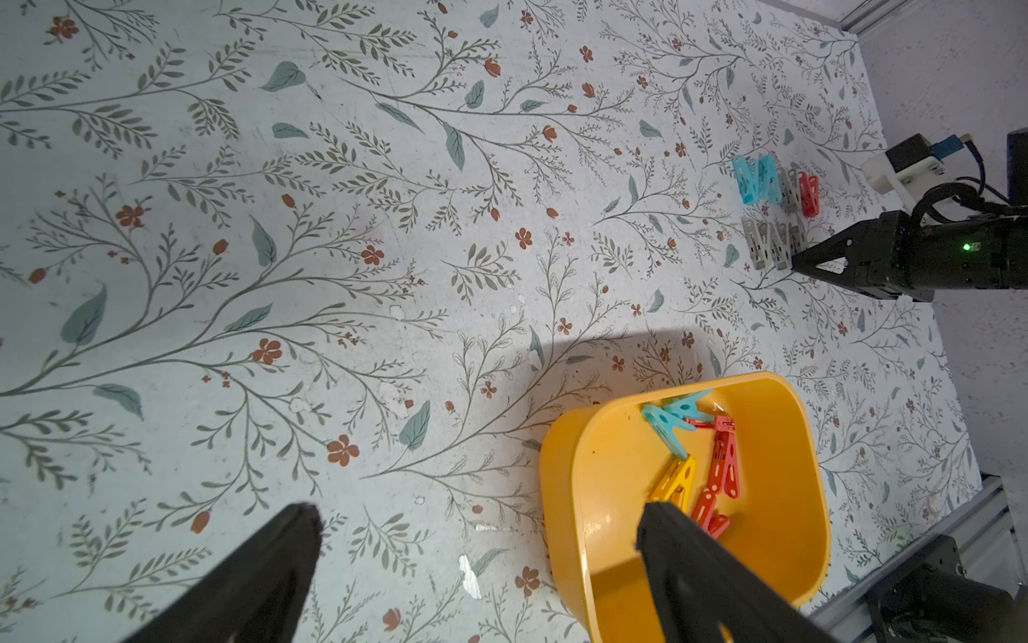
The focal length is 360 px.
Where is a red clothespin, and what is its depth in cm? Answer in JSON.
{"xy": [808, 181], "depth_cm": 47.1}
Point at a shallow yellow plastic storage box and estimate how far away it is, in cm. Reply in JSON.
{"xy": [605, 458], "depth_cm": 29.8}
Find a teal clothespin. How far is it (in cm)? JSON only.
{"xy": [662, 420], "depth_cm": 32.1}
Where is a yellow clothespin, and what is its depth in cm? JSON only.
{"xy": [672, 490], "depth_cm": 31.1}
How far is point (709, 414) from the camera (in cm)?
35.1
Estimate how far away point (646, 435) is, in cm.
31.7
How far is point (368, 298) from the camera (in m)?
0.254
